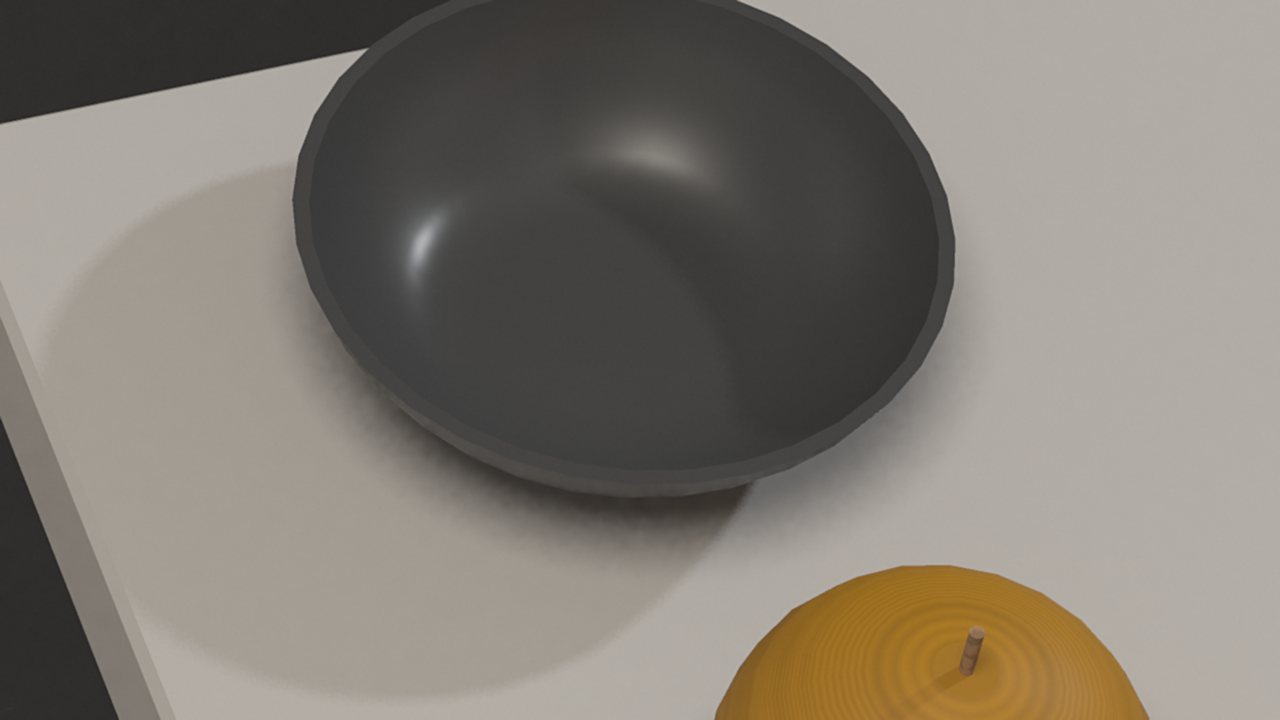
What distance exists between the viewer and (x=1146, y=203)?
3.338ft

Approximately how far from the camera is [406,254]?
38.48 inches

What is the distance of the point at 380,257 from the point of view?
3.188 feet

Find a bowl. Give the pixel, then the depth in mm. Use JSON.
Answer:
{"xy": [623, 239], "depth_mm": 991}

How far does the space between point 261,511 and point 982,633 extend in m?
0.156

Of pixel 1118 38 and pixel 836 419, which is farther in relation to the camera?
pixel 1118 38

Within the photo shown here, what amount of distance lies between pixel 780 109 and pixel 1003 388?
66mm

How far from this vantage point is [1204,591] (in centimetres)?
96.0

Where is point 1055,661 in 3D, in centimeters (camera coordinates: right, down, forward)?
(6.7, 4.8, 86.2)

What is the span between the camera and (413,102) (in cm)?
98.4

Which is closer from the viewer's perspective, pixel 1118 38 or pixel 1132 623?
pixel 1132 623

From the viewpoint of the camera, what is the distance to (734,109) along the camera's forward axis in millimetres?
998

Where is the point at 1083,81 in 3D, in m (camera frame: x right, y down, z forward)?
(0.085, -0.054, 1.035)

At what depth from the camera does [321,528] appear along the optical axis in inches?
37.22

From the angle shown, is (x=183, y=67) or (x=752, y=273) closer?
(x=752, y=273)

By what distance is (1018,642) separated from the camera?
863 millimetres

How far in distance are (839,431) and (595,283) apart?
0.071 m

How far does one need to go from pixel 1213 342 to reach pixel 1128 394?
2.2 cm
